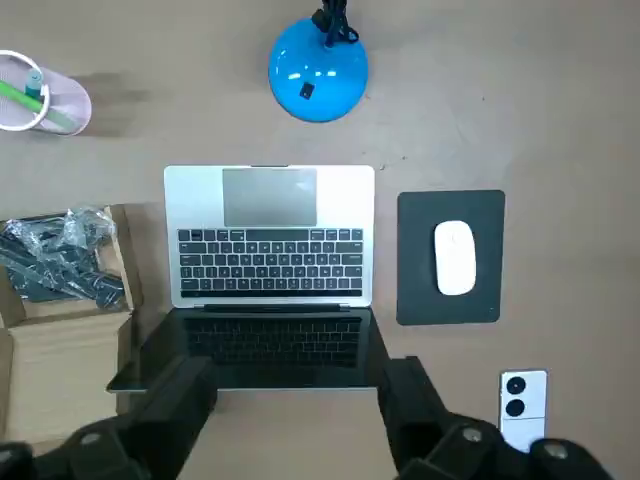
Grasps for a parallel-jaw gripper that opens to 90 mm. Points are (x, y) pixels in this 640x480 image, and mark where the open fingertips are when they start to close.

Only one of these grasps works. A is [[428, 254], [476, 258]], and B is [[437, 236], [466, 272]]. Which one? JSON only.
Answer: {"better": "A", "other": "too_narrow"}

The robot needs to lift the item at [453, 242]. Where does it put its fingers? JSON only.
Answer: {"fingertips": [[427, 260], [477, 254]]}

